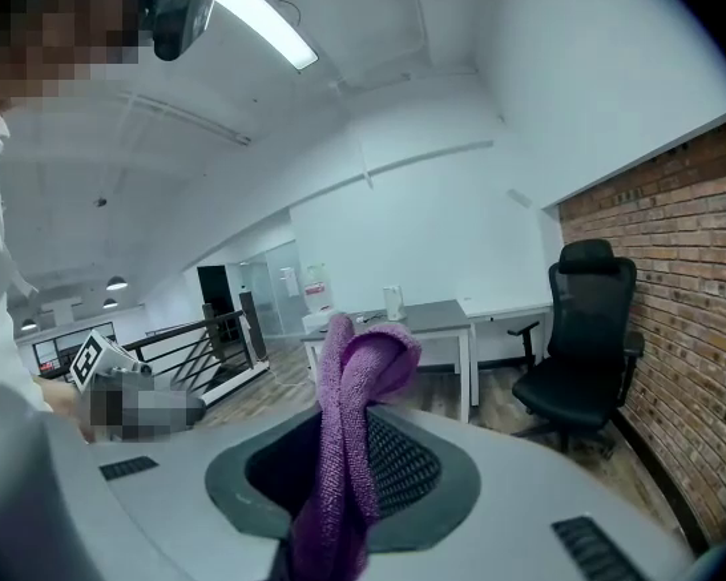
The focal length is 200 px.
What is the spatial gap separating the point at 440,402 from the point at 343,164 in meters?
2.449

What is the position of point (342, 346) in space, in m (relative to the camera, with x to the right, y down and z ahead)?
(-0.012, 0.032, 0.111)

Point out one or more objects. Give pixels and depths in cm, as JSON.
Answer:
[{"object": "cloth", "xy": [351, 448], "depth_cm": 8.4}]

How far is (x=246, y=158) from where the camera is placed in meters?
2.373

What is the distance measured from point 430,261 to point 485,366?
1.170 metres

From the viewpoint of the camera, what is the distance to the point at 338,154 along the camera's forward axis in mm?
1975

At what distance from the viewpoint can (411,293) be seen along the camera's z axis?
1.925m

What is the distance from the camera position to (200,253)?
9.592 feet

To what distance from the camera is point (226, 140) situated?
7.091 feet

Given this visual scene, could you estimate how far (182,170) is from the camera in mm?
2435

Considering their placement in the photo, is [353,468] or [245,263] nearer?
[353,468]

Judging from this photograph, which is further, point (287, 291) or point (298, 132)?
point (287, 291)

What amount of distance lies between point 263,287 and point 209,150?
3.049 meters

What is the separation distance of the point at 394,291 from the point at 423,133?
1.587 metres

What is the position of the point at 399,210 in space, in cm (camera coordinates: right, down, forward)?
(35.3, -76.1, 187.1)

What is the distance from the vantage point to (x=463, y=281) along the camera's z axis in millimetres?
1751

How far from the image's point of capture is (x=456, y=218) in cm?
171.5

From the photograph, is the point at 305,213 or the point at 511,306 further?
the point at 305,213
